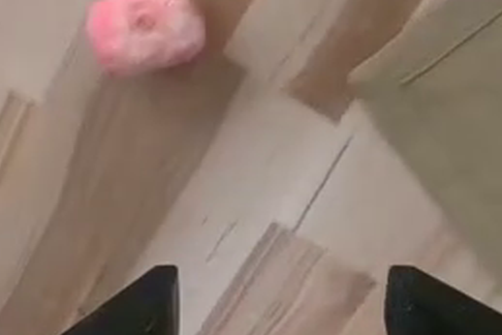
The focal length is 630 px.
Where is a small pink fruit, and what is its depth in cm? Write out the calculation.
Position in the image: (144, 22)
Edge pixels: (91, 42), (200, 17)
Span in the image = √((200 − 91)² + (42 − 17)²) = 112 px
Actual span ≈ 3.3 cm
Distance = focal length × actual span ÷ span in the image = 630 × 3.3 ÷ 112 = 18.6 cm
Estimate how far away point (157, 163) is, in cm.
21.4
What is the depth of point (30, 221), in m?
0.226
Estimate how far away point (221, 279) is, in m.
0.226
